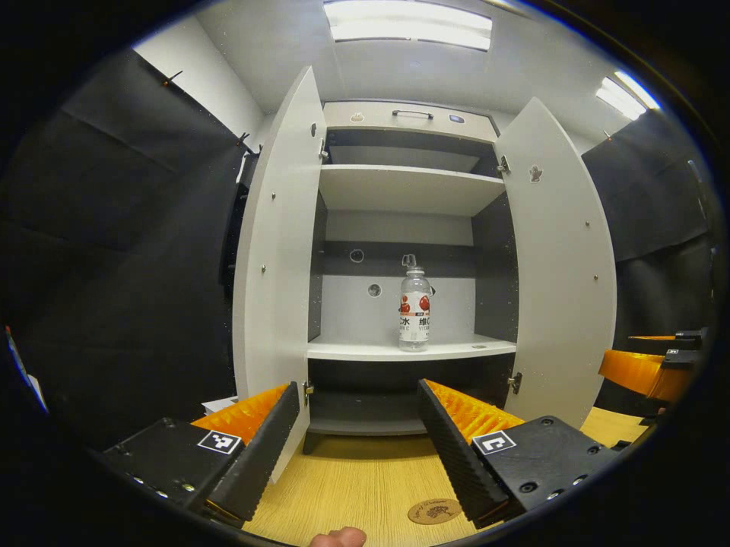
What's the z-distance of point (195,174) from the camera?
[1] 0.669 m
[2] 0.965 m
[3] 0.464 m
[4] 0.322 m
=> 1
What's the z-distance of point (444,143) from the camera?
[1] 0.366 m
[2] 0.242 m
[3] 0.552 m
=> 3
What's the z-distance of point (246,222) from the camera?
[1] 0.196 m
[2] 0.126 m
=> 1
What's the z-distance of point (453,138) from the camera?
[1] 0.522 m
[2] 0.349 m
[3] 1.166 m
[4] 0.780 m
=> 1
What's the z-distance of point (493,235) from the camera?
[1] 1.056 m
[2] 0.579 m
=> 2
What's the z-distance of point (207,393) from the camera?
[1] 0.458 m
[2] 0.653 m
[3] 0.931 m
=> 2
